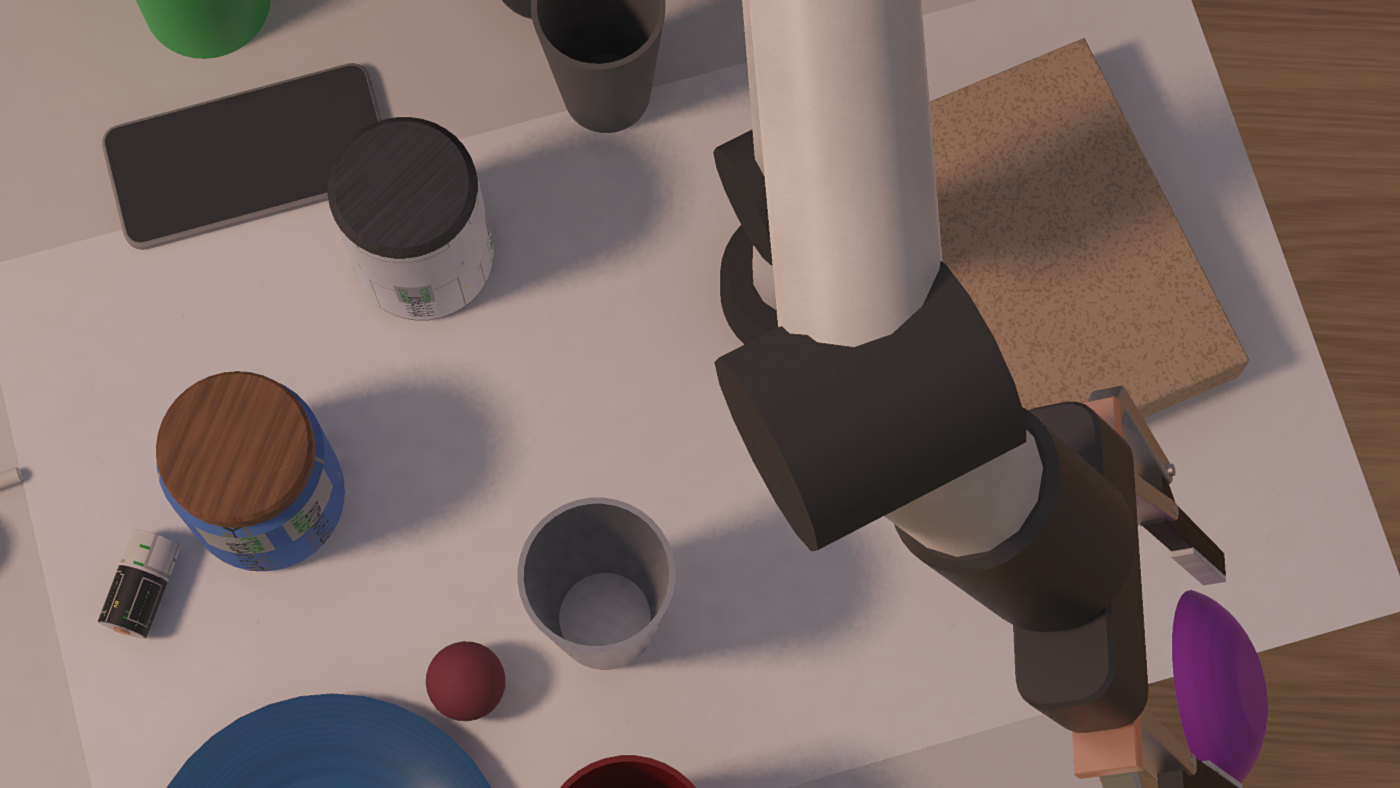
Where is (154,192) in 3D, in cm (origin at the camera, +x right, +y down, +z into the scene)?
(-28.9, -10.7, 146.6)

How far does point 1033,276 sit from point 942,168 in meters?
0.07

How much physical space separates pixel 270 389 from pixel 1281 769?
1004mm

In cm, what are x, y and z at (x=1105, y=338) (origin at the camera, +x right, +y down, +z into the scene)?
(20.7, -2.8, 141.6)

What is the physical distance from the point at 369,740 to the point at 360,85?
352 mm

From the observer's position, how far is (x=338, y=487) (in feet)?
4.59

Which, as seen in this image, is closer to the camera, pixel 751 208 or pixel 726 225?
pixel 751 208

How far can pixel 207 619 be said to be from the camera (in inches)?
55.56

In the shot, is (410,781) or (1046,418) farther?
(410,781)

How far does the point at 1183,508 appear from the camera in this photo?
4.673 feet

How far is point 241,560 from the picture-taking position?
4.555 ft

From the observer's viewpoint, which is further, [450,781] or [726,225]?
[726,225]

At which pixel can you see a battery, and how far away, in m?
[139,583], 1.391 m

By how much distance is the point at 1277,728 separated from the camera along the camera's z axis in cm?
206.7

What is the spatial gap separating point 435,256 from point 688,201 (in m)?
0.17

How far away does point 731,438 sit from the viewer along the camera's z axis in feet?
4.71

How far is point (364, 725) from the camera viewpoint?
1384 mm

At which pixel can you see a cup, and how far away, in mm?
(601, 41), 1477 mm

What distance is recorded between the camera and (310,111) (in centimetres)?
147.8
